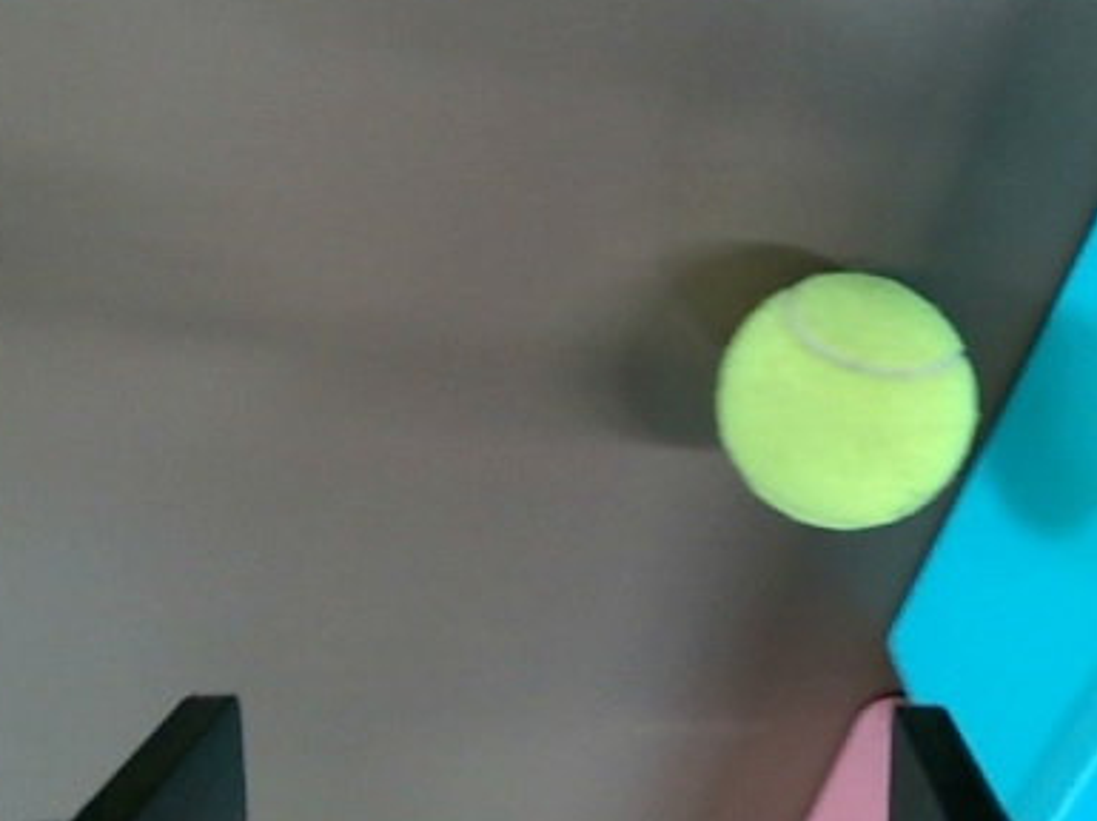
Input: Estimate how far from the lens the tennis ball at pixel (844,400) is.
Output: 277 mm or so.
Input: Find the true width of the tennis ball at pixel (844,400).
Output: It measures about 69 mm.
